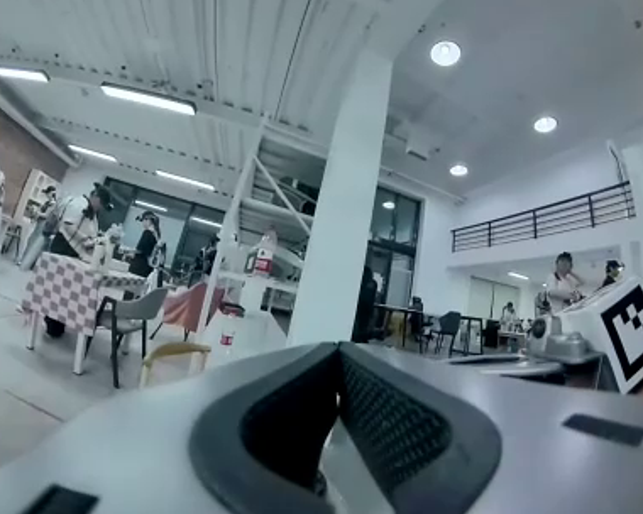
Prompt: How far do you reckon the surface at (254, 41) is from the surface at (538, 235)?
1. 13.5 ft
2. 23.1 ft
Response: 2. 23.1 ft

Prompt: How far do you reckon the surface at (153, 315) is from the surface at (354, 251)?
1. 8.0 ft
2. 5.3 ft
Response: 2. 5.3 ft

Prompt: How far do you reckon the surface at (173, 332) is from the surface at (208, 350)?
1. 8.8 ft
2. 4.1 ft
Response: 1. 8.8 ft

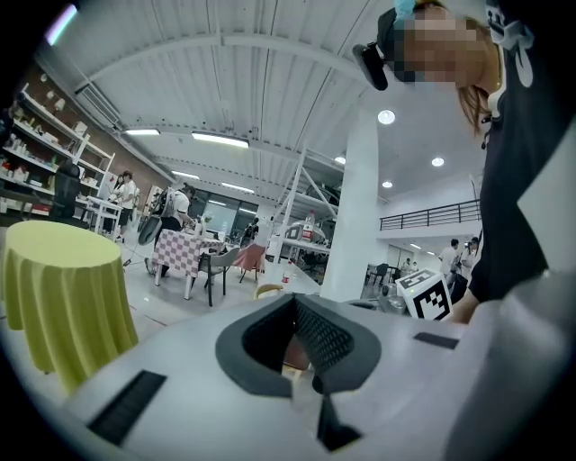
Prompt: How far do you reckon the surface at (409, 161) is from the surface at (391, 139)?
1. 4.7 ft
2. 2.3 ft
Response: 1. 4.7 ft

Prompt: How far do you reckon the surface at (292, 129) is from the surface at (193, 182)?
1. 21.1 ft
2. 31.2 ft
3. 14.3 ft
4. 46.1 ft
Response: 3. 14.3 ft

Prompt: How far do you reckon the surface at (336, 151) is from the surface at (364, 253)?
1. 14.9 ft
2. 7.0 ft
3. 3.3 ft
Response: 2. 7.0 ft

